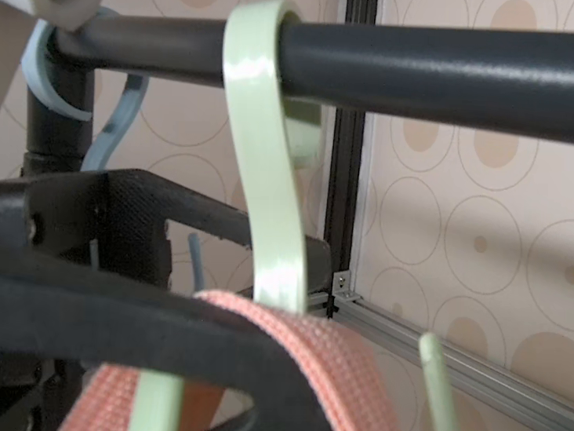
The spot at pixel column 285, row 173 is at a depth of 0.120 meters.
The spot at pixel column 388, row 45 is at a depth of 0.112 meters.
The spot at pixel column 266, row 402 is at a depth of 0.094 meters.
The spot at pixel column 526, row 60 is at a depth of 0.089 meters.
